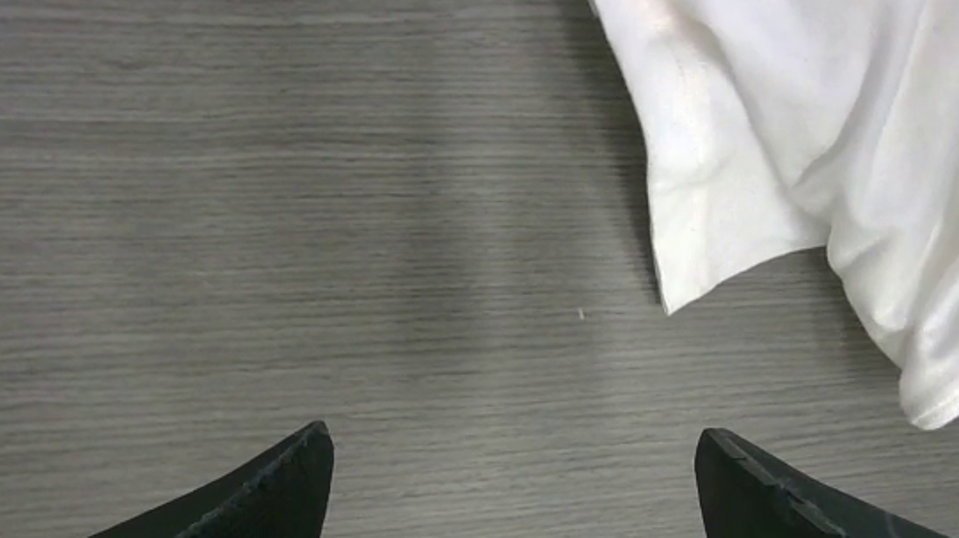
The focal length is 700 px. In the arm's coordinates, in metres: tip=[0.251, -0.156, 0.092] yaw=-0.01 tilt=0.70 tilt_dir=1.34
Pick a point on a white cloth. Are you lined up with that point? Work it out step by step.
White cloth: pixel (860, 91)
Going straight down, the gripper lands at: (478, 365)
Error right in the image ≈ 0.091 m
Error up in the image ≈ 0.079 m
Image right, in the arm's axes = (cos(yaw), sin(yaw)) = (cos(-0.01), sin(-0.01)) = (1.000, -0.010)
Image up, in the arm's axes = (-sin(yaw), cos(yaw)) = (0.010, 1.000)
Move = error right × image right + error up × image up = 0.091 × (1.000, -0.010) + 0.079 × (0.010, 1.000) = (0.092, 0.078) m
New position = tip + move = (0.251, -0.156) + (0.092, 0.078) = (0.343, -0.078) m
Length of the move = √(0.092² + 0.078²) = 0.121 m
Lined up (within 0.02 m)? 0.121 ≥ 0.02, so no
